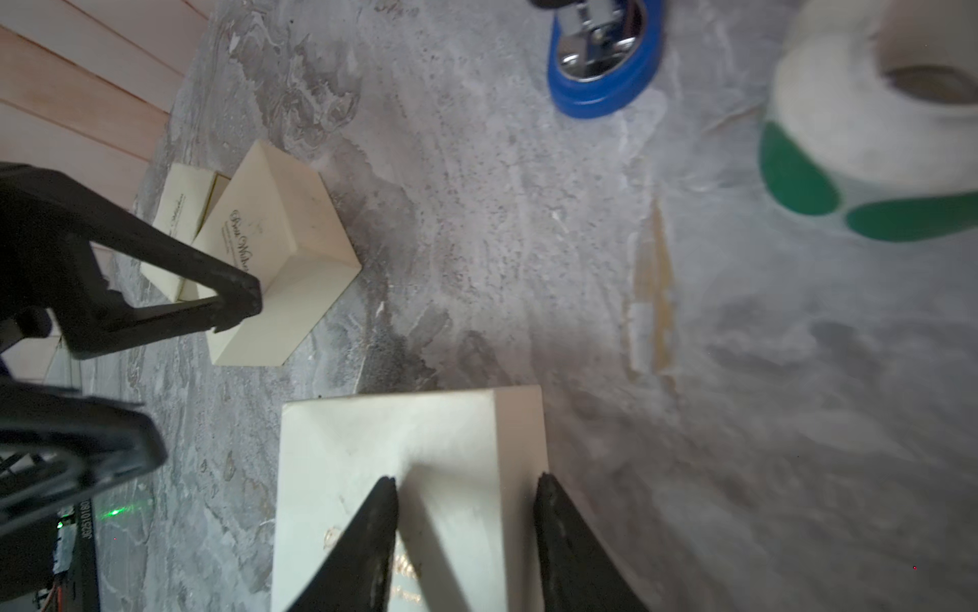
What distance is the cream drawer-style jewelry box near <273, 228> from the robot's fingertips in inches? Use a full sentence.

The distance from the fingertips to the cream drawer-style jewelry box near <273, 228> is 5.4 inches.

